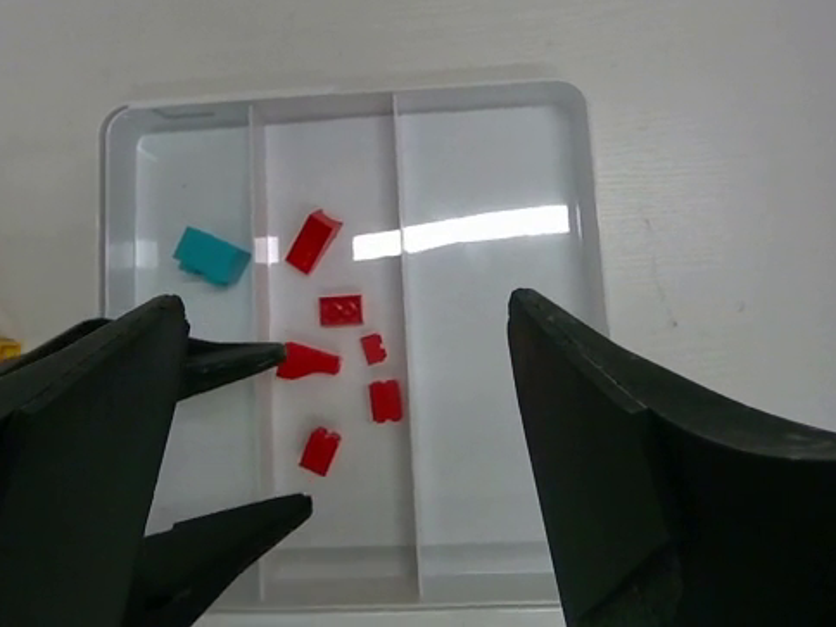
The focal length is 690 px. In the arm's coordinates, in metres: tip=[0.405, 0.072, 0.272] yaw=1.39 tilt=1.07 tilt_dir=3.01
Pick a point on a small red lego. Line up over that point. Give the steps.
Small red lego: at (322, 446)
Where the gripper would land: (399, 334)
Offset right in the image ≈ -0.042 m
Offset up in the image ≈ -0.060 m
Image right, in the arm's axes = (cos(yaw), sin(yaw)) = (cos(1.39), sin(1.39)) = (0.180, 0.984)
Image up, in the arm's axes = (-sin(yaw), cos(yaw)) = (-0.984, 0.180)
Move = offset right × image right + offset up × image up = -0.042 × (0.180, 0.984) + (-0.060) × (-0.984, 0.180) = (0.051, -0.052) m
Target = tip + move = (0.405, 0.072) + (0.051, -0.052) = (0.456, 0.020) m
Distance to move = √(0.051² + (-0.052)²) = 0.073 m
Lined up to begin with (within 0.02 m)? 0.073 ≥ 0.02, so no
